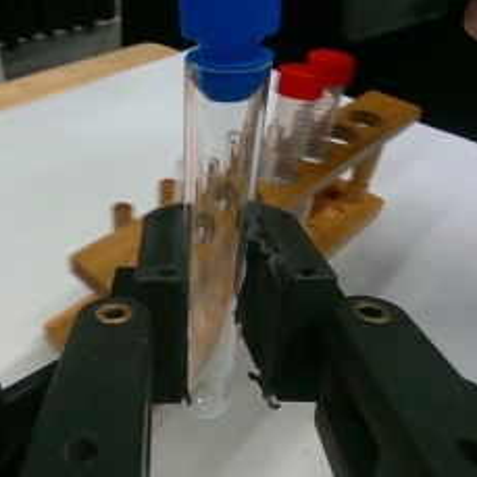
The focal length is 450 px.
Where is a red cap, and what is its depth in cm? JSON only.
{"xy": [300, 84], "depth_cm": 18.8}
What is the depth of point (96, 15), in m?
2.482
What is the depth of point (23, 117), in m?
0.419
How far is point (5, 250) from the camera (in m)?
0.285
